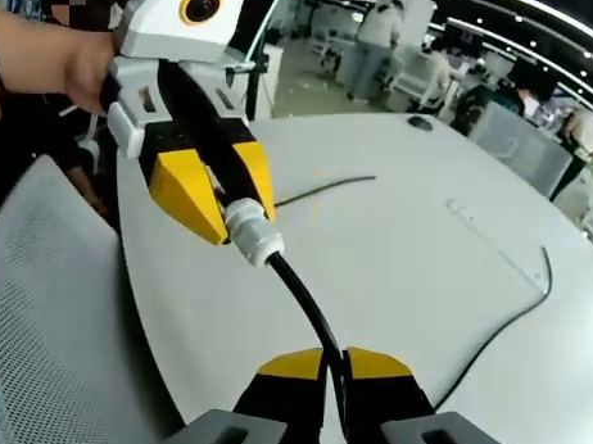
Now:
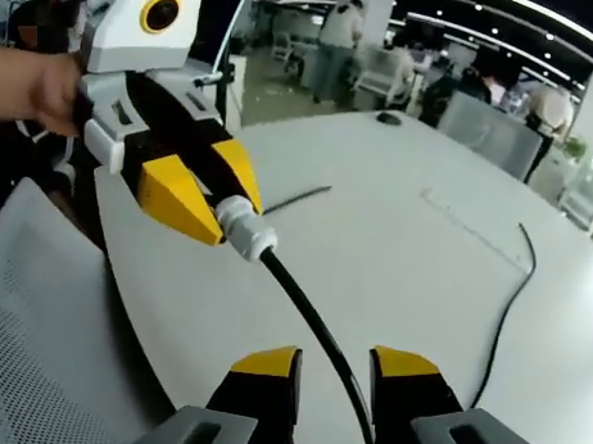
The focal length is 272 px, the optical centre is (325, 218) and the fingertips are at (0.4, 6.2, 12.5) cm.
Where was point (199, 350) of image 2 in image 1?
[204, 346]
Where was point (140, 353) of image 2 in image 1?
[144, 343]
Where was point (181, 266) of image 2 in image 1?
[193, 257]
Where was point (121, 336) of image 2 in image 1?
[127, 324]
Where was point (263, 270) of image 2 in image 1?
[271, 272]
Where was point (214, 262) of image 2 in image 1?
[226, 258]
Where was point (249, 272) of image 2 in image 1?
[260, 270]
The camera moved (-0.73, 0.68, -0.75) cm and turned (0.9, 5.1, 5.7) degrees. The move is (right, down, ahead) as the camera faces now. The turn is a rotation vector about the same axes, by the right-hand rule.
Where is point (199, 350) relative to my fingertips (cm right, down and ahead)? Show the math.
Match in image 1: (204, 346)
Lens distortion: too large to triangulate
Depth ≈ 23.1 cm
Right of the camera ≈ -12.8 cm
Down from the camera ≈ 13.5 cm
From the fingertips = (right, down, depth) − fingertips = (-12.8, 13.5, 23.1) − (0.4, 6.2, 12.5) = (-13.2, 7.3, 10.6) cm
Would closing now pinch that exact spot? no
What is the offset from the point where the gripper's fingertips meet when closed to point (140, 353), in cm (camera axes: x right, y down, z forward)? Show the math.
Match in image 1: (144, 343)
Lens distortion: too large to triangulate
Depth ≈ 21.6 cm
Right of the camera ≈ -19.9 cm
Down from the camera ≈ 14.6 cm
From the fingertips = (right, down, depth) − fingertips = (-19.9, 14.6, 21.6) − (0.4, 6.2, 12.5) = (-20.3, 8.4, 9.1) cm
Would closing now pinch that exact spot? no
